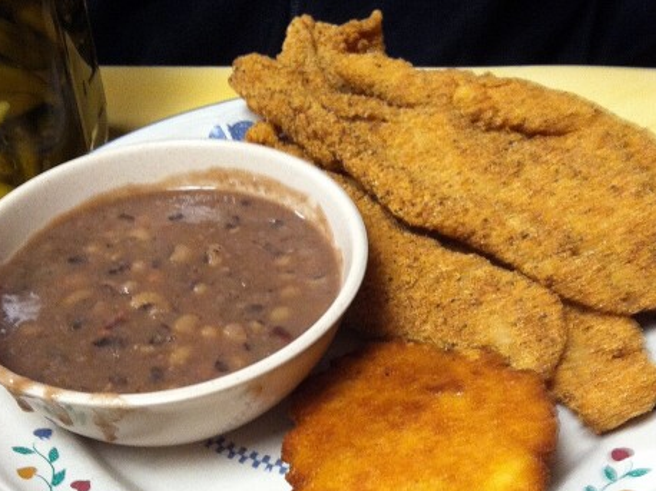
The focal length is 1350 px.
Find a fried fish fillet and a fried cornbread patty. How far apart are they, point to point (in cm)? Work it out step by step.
Fried fish fillet: at (484, 188), depth ≈ 47.1 cm
Fried cornbread patty: at (420, 458), depth ≈ 40.4 cm
Gap across the image ≈ 9.0 cm
Depth gap = 47.1 − 40.4 = 6.7 cm
Total distance = √(gap across the image² + depth gap²) = √(9.0² + 6.7²) = 11.2 cm
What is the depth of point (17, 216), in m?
0.455
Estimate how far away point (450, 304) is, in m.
0.459
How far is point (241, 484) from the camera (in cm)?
42.5
